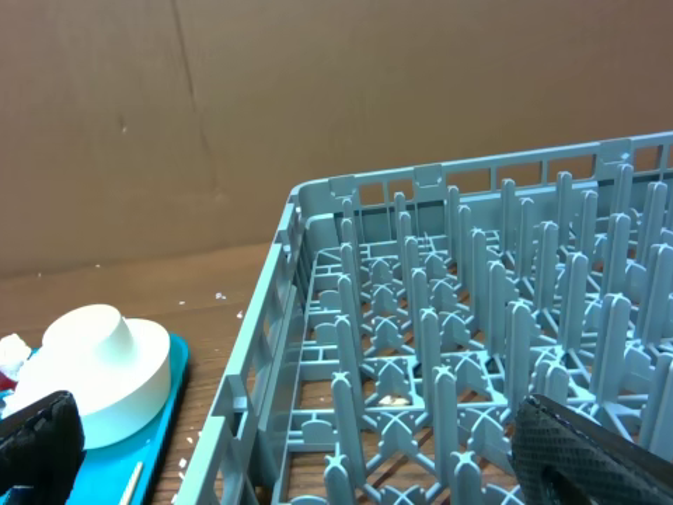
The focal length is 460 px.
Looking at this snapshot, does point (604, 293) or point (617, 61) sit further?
point (617, 61)

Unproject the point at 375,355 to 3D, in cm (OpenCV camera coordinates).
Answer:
(3.2, 8.8, 39.3)

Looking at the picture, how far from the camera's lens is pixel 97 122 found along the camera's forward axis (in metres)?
0.56

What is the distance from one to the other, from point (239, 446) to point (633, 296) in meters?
0.34

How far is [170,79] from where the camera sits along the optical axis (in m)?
0.54

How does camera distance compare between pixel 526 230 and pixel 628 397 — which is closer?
pixel 628 397

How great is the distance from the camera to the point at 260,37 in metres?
0.53

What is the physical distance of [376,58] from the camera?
543 mm

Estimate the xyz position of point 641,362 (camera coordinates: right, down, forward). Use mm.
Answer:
(200, 73, 318)

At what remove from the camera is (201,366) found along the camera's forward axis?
41.0 centimetres

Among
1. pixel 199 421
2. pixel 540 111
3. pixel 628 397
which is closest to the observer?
pixel 628 397

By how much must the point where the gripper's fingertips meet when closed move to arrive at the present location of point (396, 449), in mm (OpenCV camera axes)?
(46, 92, 201)

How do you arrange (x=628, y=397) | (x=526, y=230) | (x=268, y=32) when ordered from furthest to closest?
(x=268, y=32) > (x=526, y=230) > (x=628, y=397)

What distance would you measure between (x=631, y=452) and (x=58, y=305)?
63.4cm

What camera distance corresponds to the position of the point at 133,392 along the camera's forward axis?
31.9 centimetres

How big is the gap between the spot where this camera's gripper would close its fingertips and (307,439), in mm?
226

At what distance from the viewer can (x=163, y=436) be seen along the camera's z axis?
0.33 m

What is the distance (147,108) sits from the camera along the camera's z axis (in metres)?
0.56

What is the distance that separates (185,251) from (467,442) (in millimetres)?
486

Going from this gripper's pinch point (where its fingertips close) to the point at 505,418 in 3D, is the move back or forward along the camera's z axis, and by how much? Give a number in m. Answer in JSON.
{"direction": "forward", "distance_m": 0.201}

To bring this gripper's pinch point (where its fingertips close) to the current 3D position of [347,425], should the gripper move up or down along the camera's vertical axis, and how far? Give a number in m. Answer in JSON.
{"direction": "down", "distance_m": 0.061}

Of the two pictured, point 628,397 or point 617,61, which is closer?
point 628,397

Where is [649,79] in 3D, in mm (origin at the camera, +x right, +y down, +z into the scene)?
(368, -205, 567)

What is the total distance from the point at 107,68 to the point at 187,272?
27.3 centimetres

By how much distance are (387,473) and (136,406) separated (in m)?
0.18

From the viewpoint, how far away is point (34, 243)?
63.9 cm

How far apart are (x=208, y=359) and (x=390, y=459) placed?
199 mm
